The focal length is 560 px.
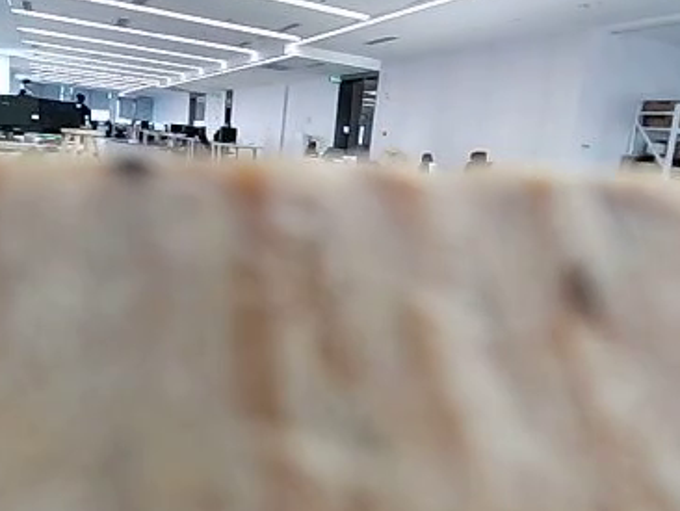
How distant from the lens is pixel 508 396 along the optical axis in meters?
0.066

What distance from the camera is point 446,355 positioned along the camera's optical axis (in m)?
0.064

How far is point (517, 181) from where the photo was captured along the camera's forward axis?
0.065 meters

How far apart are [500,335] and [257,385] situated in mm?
27

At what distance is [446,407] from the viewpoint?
0.066 metres

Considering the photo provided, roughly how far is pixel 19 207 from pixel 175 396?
2.5 centimetres

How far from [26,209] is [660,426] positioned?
0.235 ft

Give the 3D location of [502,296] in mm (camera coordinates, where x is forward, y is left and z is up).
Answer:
(56, -16, -4)

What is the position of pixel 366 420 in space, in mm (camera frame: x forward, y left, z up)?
(62, -3, -18)

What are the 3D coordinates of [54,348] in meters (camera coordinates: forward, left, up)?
(0.057, 0.029, -0.010)

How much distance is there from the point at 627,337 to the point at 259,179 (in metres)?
0.044

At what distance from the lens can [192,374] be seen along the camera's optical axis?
0.060 metres

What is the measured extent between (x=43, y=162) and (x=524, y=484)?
6.0 cm

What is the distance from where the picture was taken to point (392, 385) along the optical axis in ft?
0.208

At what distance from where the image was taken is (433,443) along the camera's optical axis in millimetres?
65

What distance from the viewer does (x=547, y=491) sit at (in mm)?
63

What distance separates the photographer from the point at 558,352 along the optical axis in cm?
6.4
